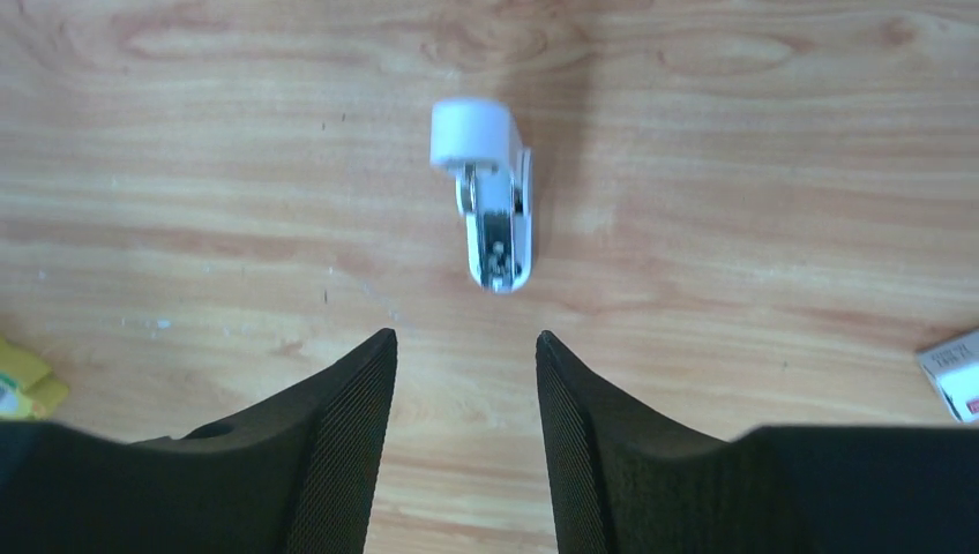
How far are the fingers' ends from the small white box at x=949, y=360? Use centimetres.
21.1

